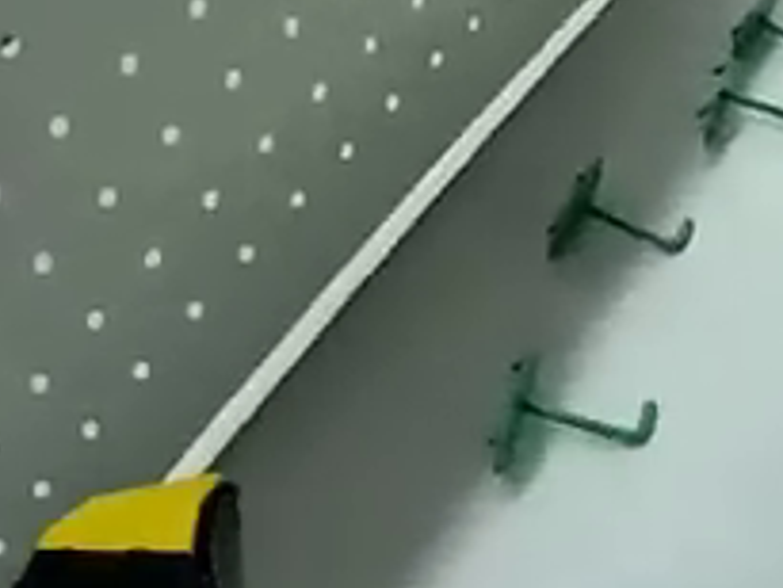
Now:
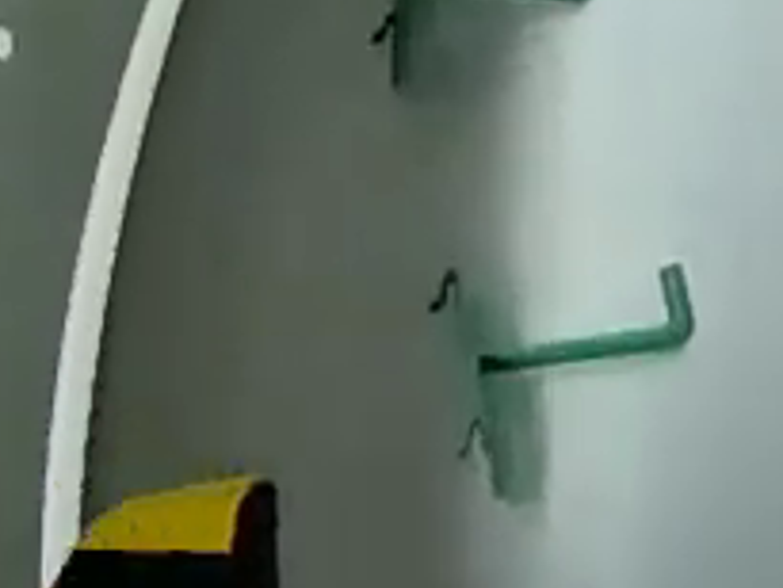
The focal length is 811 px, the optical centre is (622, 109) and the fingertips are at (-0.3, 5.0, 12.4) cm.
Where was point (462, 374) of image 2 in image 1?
[508, 404]
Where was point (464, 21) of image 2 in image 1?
[604, 241]
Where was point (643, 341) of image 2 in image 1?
[617, 433]
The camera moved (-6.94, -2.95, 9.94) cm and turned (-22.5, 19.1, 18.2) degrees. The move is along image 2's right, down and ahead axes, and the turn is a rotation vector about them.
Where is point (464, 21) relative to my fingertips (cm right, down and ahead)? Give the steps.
In image 1: (604, 241)
Lens distortion: small
Without the rotation = (604, 241) rotated by (22.5, -19.1, -18.2) degrees = (313, -36)
Parallax in x = 313 - 464 = -151 px
Pixels from centre = 313 - 622 = -309 px
Depth = (focal length * move right - pixels from centre * move ahead) / parallax = (811 * (-6.94) - (-309) * 9.94) / (-151) = (-5628.34 - (-3071.46)) / (-151) = -2556.88 / (-151) = 16.9 cm
Right of the camera = (x - centre x) * depth / focal length = (464 - 622) * 16.9 / 811 = -3.3 cm
Down from the camera = (y - centre y) * depth / focal length = (21 - 109) * 16.9 / 811 = -1.8 cm
From the fingertips = (right, down, depth) - fingertips = (-3.3, -1.8, 16.9) - (-0.3, 5.0, 12.4) = (-3.0, -6.8, 4.5) cm
Between the fingers? no
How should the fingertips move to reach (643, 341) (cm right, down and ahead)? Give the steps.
In image 1: (617, 433)
Lens distortion: large, but it has little effect on this depth
Without the rotation = (617, 433) rotated by (22.5, -19.1, -18.2) degrees = (399, 136)
Parallax in x = 399 - 643 = -244 px
Pixels from centre = 399 - 622 = -223 px
Depth = (focal length * move right - pixels from centre * move ahead) / parallax = (811 * (-6.94) - (-223) * 9.94) / (-244) = (-5628.34 - (-2216.62)) / (-244) = -3411.72 / (-244) = 14.0 cm
Right of the camera = (x - centre x) * depth / focal length = (643 - 622) * 14.0 / 811 = 0.4 cm
Down from the camera = (y - centre y) * depth / focal length = (341 - 109) * 14.0 / 811 = 4.0 cm
From the fingertips = (right, down, depth) - fingertips = (0.4, 4.0, 14.0) - (-0.3, 5.0, 12.4) = (0.7, -1.0, 1.6) cm
Between the fingers? no
